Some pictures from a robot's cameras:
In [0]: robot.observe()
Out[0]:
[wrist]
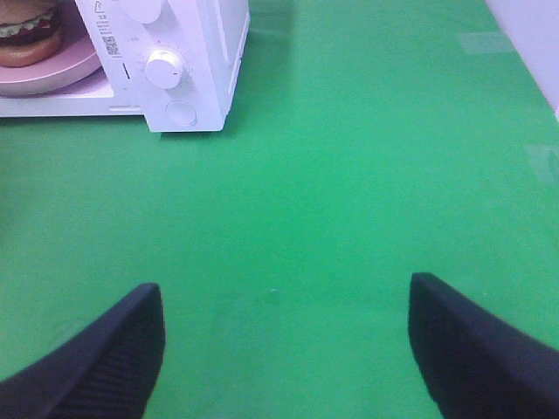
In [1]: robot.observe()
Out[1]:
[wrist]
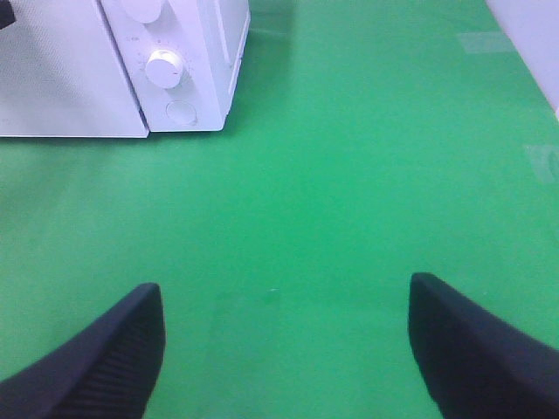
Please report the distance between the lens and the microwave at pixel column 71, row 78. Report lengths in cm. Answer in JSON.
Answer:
{"result_cm": 48.6}
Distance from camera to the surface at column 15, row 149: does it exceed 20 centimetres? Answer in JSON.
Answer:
{"result": true}
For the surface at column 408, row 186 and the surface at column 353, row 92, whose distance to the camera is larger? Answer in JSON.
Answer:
{"result": "surface at column 353, row 92"}
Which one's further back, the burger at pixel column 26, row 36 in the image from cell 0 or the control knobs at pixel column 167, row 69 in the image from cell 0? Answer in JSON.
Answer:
{"result": "burger"}
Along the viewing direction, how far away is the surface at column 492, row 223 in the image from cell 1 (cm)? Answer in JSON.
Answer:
{"result_cm": 43.2}
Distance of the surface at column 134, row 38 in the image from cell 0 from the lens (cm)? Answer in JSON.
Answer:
{"result_cm": 44.3}
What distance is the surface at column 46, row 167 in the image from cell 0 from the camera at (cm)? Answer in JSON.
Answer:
{"result_cm": 52.6}
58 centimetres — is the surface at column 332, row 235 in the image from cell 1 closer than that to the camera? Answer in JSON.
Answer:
{"result": true}
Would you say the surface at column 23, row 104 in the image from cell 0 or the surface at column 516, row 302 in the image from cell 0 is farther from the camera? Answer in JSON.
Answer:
{"result": "surface at column 23, row 104 in the image from cell 0"}
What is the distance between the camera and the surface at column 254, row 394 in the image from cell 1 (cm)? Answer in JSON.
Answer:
{"result_cm": 34.0}
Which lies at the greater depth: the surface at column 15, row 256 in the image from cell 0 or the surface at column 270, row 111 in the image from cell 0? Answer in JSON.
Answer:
{"result": "surface at column 270, row 111 in the image from cell 0"}
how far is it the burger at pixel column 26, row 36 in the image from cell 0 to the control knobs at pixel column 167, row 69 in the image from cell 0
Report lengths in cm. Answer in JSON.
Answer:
{"result_cm": 22.4}
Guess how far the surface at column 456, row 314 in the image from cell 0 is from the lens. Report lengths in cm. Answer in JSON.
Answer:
{"result_cm": 9.5}
